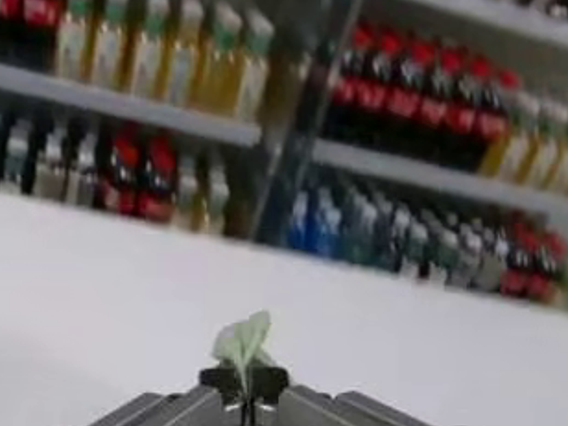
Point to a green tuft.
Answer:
[246, 342]

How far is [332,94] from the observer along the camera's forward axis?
1.287m

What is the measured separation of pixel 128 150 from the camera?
4.110 ft

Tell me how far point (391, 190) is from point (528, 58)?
515 millimetres

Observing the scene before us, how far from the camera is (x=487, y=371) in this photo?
0.514 meters

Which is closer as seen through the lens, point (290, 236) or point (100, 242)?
point (100, 242)

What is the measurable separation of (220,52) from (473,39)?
743 millimetres

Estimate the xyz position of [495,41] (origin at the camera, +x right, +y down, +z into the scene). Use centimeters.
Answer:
(54.0, -44.4, 164.9)

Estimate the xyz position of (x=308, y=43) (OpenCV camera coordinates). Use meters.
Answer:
(0.042, -0.312, 1.132)

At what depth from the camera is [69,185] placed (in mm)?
1215

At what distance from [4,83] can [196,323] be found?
0.879m

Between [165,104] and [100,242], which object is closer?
[100,242]

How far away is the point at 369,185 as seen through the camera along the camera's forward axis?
159.3 centimetres

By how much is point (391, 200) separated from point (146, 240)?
45.82 inches

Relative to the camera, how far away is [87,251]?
468 millimetres

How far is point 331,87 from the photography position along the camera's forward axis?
117.1 cm

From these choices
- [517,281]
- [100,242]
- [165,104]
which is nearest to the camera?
[100,242]

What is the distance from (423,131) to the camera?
1.385 metres
